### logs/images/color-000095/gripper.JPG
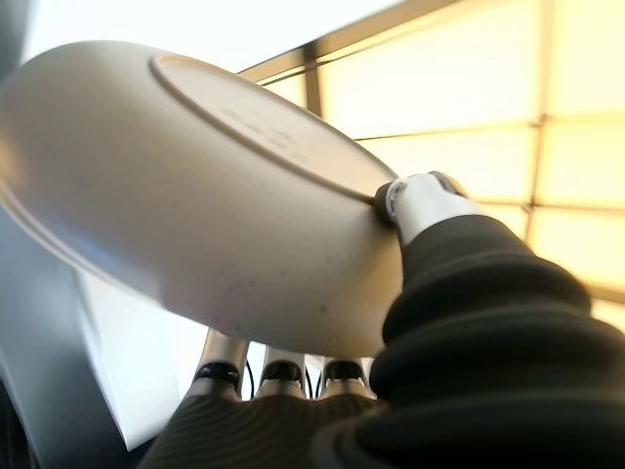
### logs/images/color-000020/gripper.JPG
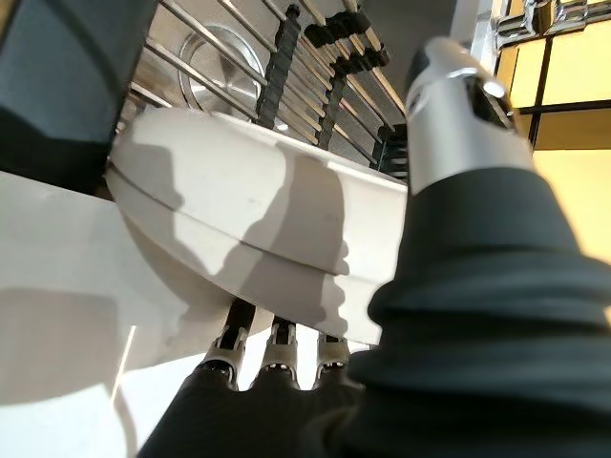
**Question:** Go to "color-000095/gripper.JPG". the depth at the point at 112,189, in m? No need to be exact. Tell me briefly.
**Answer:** It's roughly 0.08 m from the lens.

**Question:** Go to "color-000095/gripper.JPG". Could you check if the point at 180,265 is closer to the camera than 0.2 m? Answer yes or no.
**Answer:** Yes

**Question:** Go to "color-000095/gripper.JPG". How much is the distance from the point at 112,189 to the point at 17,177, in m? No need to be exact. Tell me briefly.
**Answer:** I'd say 0.03 m.

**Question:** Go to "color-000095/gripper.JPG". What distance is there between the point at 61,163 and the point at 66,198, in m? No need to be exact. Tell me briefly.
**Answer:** About 0.01 m.

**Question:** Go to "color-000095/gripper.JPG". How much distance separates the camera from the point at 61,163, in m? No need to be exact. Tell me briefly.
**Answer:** The point at 61,163 sits about 0.08 m away.

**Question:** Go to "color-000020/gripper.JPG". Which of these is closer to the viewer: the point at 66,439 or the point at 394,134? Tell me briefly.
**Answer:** The point at 66,439 is closest.

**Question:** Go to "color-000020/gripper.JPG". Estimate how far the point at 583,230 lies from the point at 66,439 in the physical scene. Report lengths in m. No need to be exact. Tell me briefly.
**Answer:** About 0.59 m.

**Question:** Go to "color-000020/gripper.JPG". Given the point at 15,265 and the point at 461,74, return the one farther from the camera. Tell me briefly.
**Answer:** That's the point at 15,265.

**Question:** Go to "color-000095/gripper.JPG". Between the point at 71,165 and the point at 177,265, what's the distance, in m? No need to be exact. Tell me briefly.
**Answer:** Roughly 0.04 m.

